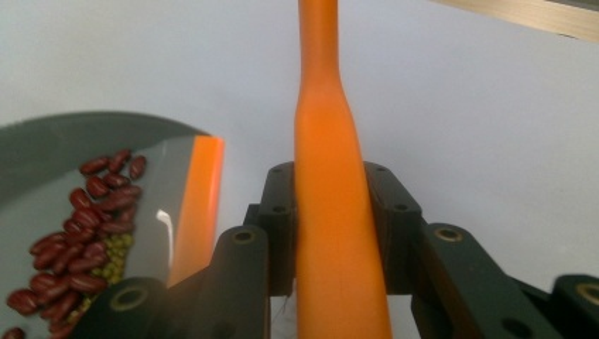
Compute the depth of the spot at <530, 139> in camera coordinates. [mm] About 186 mm.
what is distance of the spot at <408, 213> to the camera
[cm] It's roughly 7.7 cm from the lens.
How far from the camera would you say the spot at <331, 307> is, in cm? The depth is 7.2 cm.
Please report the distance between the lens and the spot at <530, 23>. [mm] It's roughly 287 mm from the lens.
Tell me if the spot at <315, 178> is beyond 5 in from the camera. No
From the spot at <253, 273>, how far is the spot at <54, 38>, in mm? Roughly 307 mm.
